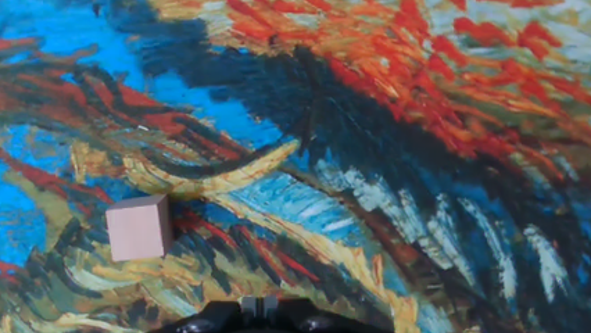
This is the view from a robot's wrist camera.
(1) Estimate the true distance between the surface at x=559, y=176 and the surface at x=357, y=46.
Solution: roughly 13.8 centimeters
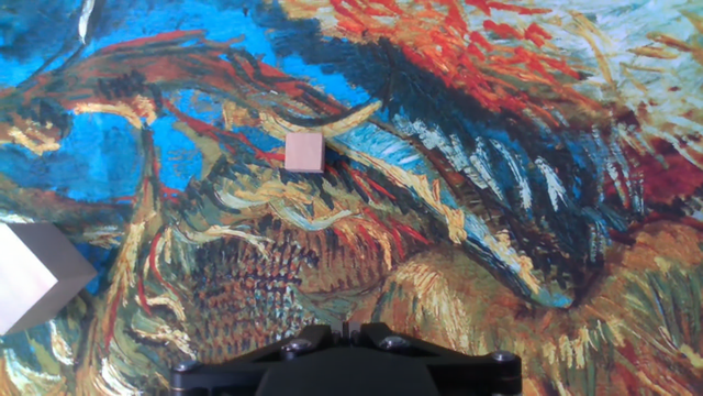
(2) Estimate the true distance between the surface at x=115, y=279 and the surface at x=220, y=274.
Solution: roughly 8.8 centimeters
